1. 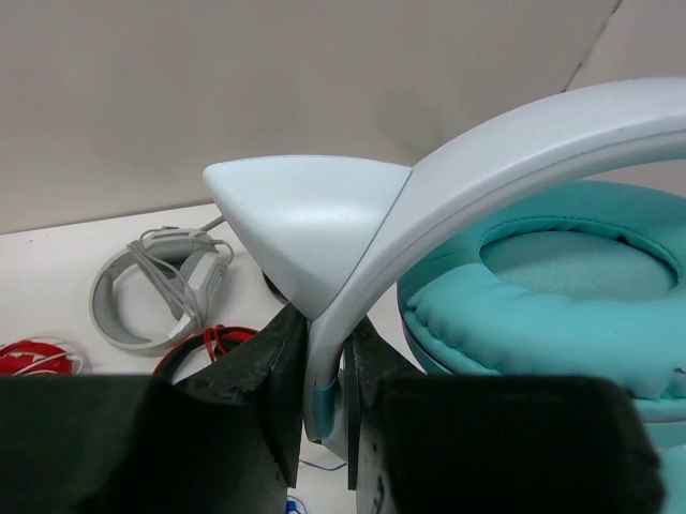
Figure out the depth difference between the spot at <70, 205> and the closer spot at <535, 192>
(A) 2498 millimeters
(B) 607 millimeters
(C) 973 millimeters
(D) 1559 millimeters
B

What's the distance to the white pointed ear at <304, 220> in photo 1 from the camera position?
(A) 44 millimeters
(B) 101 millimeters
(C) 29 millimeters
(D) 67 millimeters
B

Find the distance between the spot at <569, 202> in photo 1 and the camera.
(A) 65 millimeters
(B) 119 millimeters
B

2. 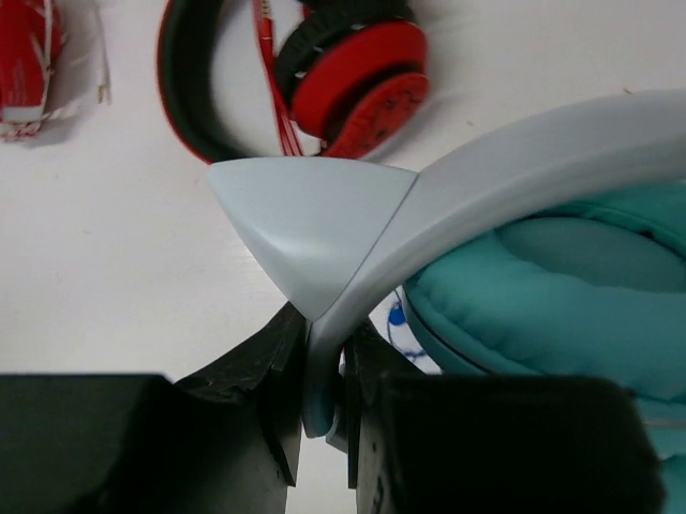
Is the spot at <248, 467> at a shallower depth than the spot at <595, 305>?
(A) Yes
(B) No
A

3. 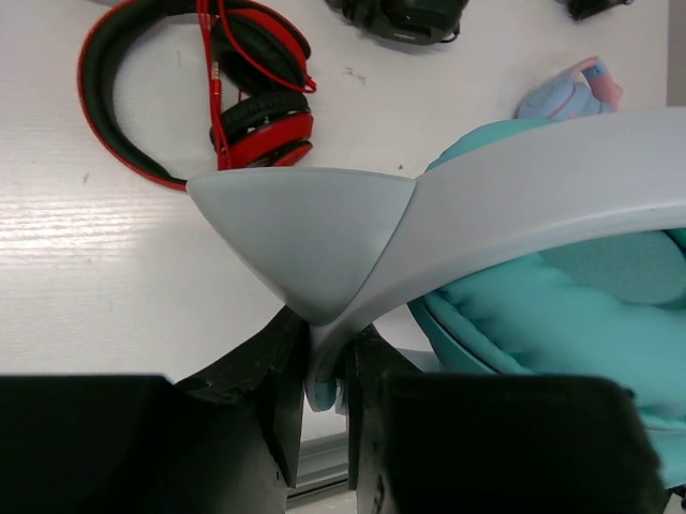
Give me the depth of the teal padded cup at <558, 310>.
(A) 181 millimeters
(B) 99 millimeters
B

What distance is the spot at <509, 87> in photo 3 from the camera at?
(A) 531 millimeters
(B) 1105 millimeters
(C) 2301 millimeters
A

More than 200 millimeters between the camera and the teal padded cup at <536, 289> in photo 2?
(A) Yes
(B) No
B

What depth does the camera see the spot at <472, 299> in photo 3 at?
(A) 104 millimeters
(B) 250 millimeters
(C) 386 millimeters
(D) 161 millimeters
A

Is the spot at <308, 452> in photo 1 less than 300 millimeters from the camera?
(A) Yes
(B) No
B

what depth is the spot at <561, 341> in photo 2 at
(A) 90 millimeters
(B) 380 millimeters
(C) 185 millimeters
A

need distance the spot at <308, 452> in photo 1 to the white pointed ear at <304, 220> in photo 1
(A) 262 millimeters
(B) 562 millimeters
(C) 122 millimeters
B

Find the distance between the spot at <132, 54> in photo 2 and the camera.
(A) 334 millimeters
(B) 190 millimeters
A

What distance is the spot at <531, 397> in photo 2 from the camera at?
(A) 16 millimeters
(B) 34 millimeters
B

